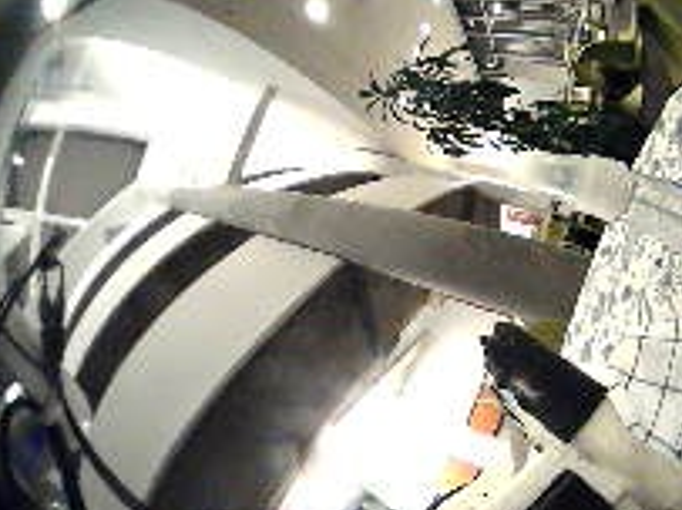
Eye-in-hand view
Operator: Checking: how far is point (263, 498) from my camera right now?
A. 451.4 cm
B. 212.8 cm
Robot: B
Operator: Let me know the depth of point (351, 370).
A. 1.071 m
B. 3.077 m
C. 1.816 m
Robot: B
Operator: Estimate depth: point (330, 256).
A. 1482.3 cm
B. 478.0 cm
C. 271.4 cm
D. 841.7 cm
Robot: C
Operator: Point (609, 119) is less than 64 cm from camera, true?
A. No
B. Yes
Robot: A
